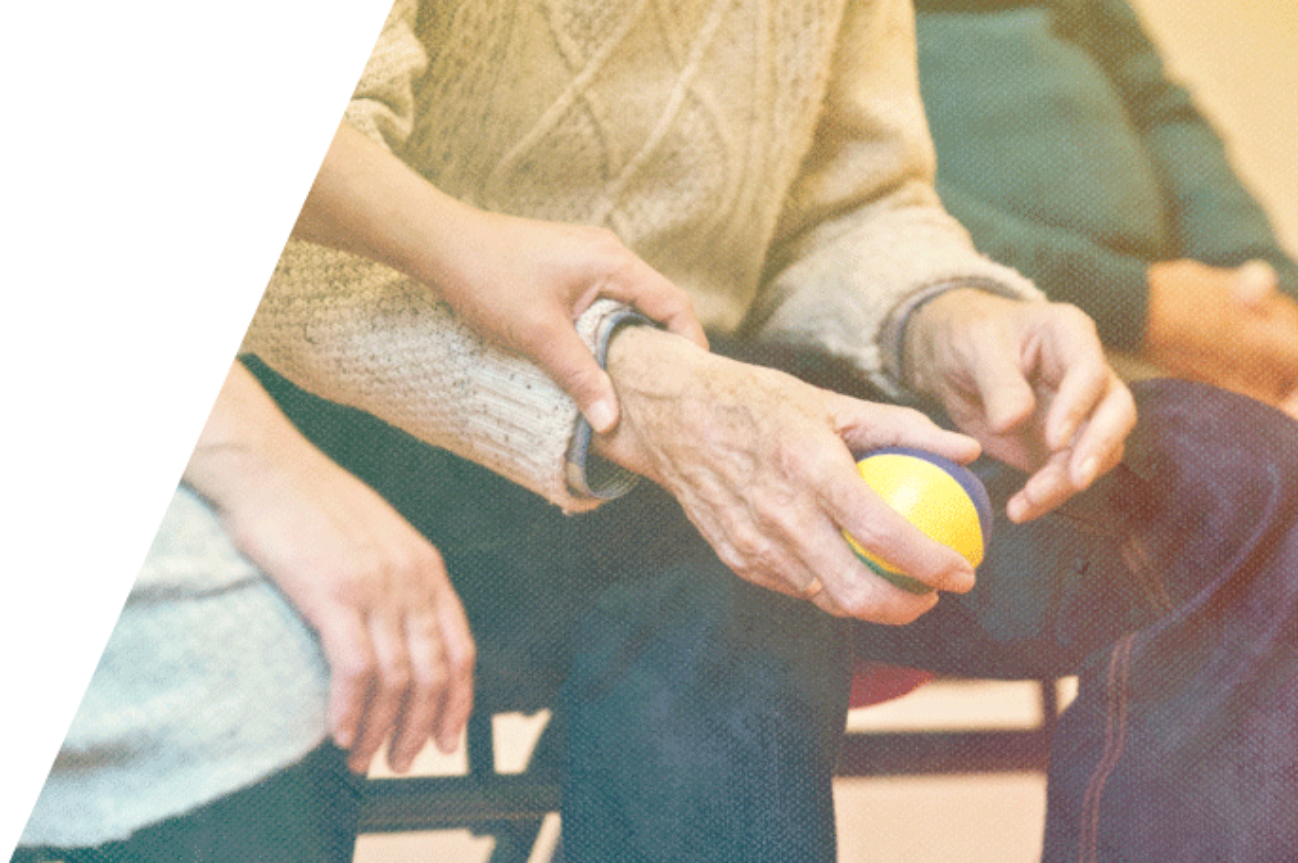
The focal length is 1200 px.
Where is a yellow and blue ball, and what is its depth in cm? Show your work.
Pixel: (928, 504)
Opposite edges: (867, 453), (984, 551)
Apparent span = sqrt((984 - 867)^2 + (551 - 453)^2) = 153 px
Real span: about 6.3 cm
Distance from the camera = focal length * real span / apparent span = 1200 * 6.3 / 153 = 49.4 cm
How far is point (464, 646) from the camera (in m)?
0.549
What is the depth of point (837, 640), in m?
0.534
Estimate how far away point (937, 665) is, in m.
0.531
